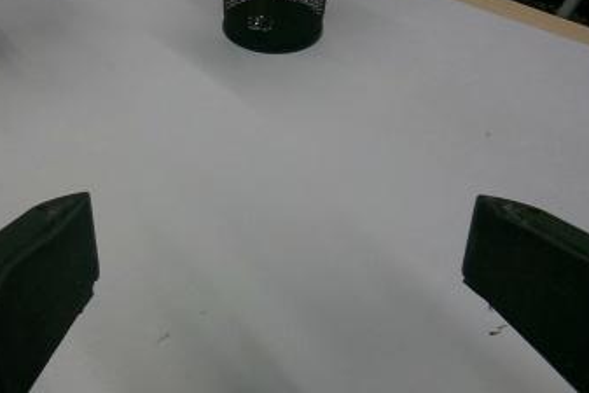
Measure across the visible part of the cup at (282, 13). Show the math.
Real size ≈ 7.6 cm
Edge pixels: (224, 13), (324, 13)
Size in pixels = 324 - 224 = 100 px
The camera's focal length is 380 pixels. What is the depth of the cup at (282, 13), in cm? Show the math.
Distance = focal length * real size / size in pixels = 380 * 7.6 / 100 = 28.9 cm
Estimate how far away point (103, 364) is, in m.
0.148
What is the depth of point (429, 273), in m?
0.174
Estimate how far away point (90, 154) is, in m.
0.221
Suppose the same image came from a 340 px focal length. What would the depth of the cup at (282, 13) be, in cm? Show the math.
Distance = focal length * real size / size in pixels = 340 * 7.6 / 100 = 25.8 cm
